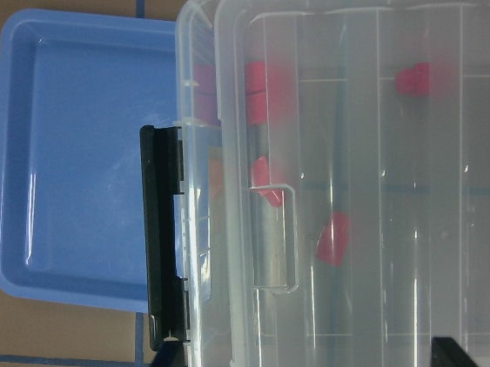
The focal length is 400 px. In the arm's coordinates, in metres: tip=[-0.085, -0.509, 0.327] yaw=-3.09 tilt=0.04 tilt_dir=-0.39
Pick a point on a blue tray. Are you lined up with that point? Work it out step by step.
Blue tray: at (84, 78)
Going straight down, the gripper lands at: (294, 225)
Offset right in the picture ≈ -0.246 m
Offset up in the picture ≈ 0.178 m
Picture right, in the arm's axes = (cos(yaw), sin(yaw)) = (cos(-3.09), sin(-3.09)) = (-0.999, -0.052)
Picture up, in the arm's axes = (-sin(yaw), cos(yaw)) = (0.052, -0.999)
Move = offset right × picture right + offset up × picture up = -0.246 × (-0.999, -0.052) + 0.178 × (0.052, -0.999) = (0.255, -0.165) m
Target = tip + move = (-0.085, -0.509) + (0.255, -0.165) = (0.170, -0.674) m
Length of the move = √(0.255² + (-0.165)²) = 0.304 m
Lined up (within 0.02 m)? 0.304 ≥ 0.02, so no
